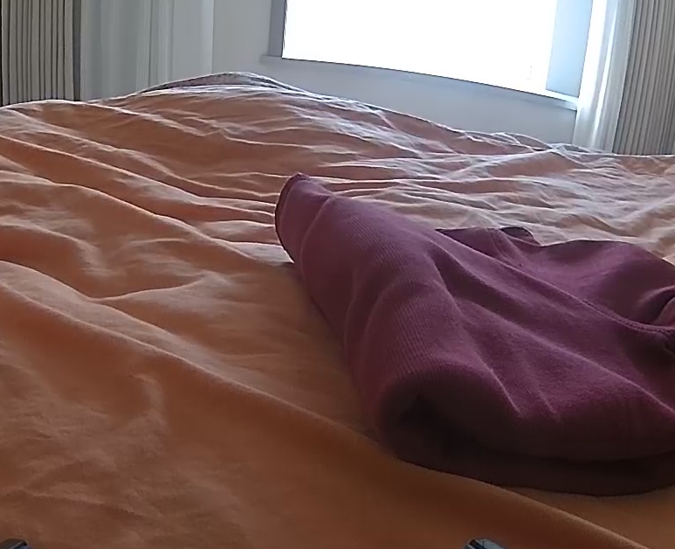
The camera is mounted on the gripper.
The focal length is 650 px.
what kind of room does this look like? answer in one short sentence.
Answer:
it looks like a bedroom.
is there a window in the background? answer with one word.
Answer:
yes
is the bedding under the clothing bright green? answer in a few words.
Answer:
no, it's orange
Judging from the image, how far is point <405, 20> from the folded maroon garment at <520, 354> in metres? Answer in a sentence.
Answer:
The distance is about 2.97 m.
distance from camera to the folded maroon garment at <520, 354> in metres? Tell me briefly.
Answer:
0.26 m or so.
